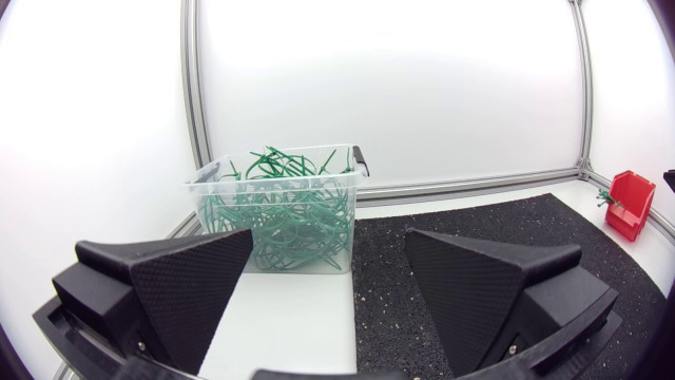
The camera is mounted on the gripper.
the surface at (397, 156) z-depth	58.9 centimeters
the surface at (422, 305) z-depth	26.1 centimeters
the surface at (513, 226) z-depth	38.0 centimeters
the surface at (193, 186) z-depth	31.1 centimeters
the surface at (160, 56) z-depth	39.3 centimeters
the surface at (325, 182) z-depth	28.8 centimeters
